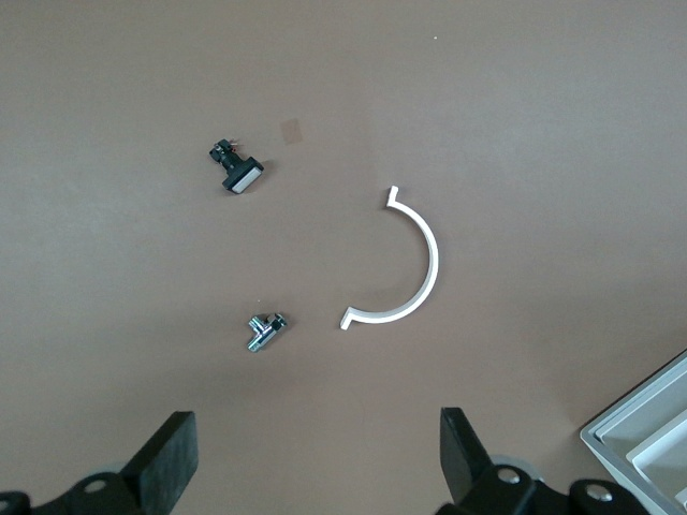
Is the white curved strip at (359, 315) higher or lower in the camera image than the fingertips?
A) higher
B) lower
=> A
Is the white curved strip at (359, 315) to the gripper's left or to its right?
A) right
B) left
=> A
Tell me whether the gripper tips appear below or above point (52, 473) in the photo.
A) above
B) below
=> A
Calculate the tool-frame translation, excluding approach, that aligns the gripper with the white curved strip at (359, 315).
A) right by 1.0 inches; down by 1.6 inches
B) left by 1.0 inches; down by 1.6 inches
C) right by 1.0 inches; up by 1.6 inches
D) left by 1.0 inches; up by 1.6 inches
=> A
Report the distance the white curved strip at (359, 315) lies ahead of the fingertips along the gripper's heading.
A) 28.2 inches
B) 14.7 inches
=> B
